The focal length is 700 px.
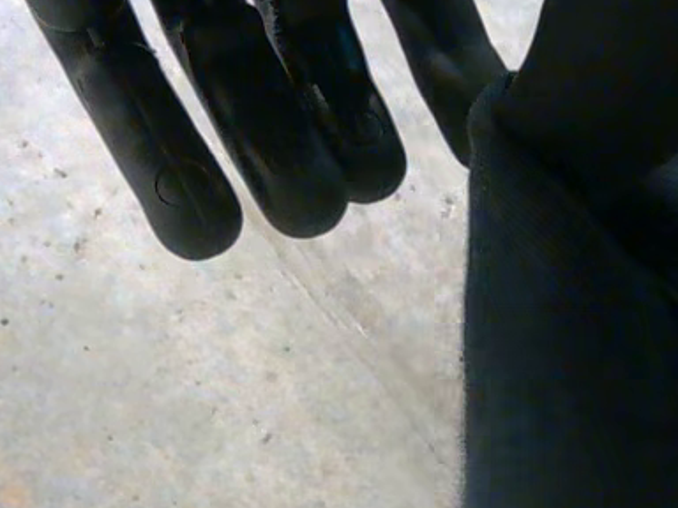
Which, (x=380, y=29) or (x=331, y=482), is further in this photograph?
(x=380, y=29)

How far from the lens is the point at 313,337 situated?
0.733 metres

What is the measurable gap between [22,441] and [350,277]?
0.359 metres

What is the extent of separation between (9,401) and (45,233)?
176 millimetres

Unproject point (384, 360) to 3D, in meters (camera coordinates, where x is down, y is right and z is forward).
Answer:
(0.112, 0.048, 0.730)

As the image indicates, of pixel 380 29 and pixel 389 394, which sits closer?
pixel 389 394

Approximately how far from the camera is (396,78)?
0.856 metres

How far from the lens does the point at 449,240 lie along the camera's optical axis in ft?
2.571

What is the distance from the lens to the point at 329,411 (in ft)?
2.320

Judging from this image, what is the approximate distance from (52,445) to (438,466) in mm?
375

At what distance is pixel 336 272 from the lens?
76.1cm

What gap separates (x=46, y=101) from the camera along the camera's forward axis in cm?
81.0

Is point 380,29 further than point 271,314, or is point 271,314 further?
point 380,29

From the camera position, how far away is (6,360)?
701 mm

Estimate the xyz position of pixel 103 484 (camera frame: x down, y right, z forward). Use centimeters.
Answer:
(21.7, -22.1, 66.8)

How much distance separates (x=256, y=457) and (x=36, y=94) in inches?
19.05

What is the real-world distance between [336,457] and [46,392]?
290mm

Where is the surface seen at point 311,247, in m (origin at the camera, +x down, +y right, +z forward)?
(-0.007, -0.029, 0.769)

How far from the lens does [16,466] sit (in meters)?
0.667

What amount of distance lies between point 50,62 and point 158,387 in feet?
1.363

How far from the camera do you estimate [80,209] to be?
764 mm
